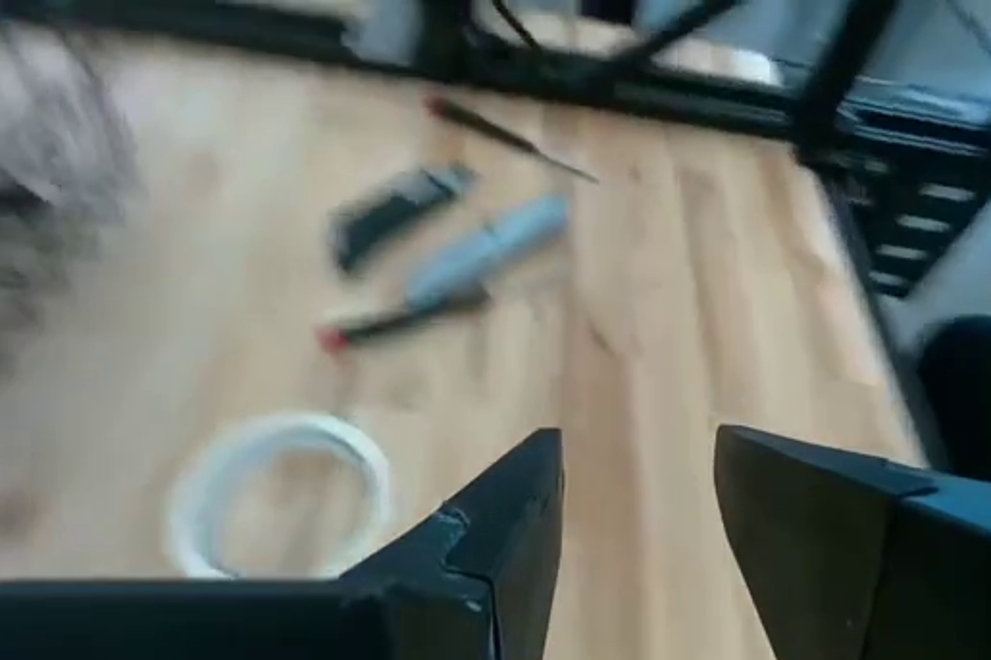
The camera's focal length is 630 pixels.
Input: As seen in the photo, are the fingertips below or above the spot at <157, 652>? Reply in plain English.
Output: The fingertips appear above the spot at <157, 652> in the photo.
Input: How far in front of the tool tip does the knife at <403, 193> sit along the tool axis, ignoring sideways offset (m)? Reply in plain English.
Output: In the gripper's forward direction, the gap from the tips to the knife at <403, 193> measures 0.363 meters.
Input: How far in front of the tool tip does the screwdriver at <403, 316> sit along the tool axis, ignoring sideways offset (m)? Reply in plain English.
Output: In the gripper's forward direction, the gap from the tips to the screwdriver at <403, 316> measures 0.286 meters.
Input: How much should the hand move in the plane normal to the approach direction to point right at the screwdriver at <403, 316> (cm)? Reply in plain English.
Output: In the gripper's frame, pointing the fingers straight at the screwdriver at <403, 316> calls for a shift of 13.1 centimeters to the left and 5.9 centimeters down.
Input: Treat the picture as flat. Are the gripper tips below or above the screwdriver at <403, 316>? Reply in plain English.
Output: In the picture, the gripper tips are below the screwdriver at <403, 316>.
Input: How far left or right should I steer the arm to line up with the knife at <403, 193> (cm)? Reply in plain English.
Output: The lateral shift required before the jaws line up with the knife at <403, 193> is 14.6 centimeters to the left.
